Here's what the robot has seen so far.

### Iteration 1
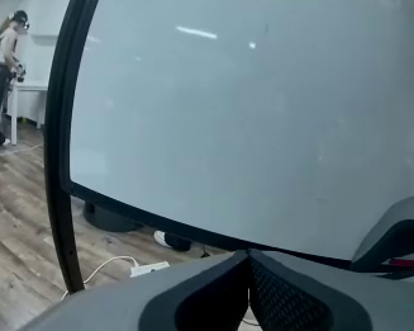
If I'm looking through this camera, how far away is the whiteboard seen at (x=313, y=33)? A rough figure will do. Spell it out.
fourteen centimetres

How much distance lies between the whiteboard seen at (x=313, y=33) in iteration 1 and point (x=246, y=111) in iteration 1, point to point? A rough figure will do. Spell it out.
ten centimetres


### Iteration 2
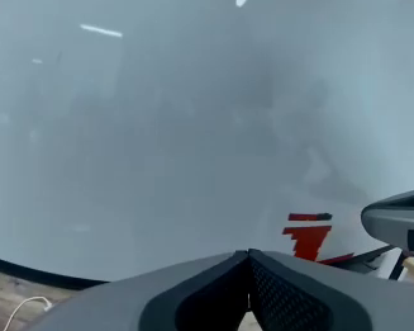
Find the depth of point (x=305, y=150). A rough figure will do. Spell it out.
twenty-two centimetres

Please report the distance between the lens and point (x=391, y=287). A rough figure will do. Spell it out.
four centimetres

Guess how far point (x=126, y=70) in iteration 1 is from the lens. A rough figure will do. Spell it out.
nineteen centimetres

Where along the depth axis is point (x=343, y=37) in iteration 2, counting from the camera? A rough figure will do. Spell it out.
nineteen centimetres

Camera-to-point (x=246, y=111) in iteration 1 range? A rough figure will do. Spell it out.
seventeen centimetres

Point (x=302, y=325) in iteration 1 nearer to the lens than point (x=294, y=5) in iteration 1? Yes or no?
yes

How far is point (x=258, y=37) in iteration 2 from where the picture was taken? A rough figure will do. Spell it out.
seventeen centimetres

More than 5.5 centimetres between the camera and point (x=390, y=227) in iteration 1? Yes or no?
yes

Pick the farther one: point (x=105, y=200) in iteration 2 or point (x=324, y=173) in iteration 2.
point (x=324, y=173) in iteration 2

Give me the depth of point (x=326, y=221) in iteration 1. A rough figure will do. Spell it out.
eighteen centimetres

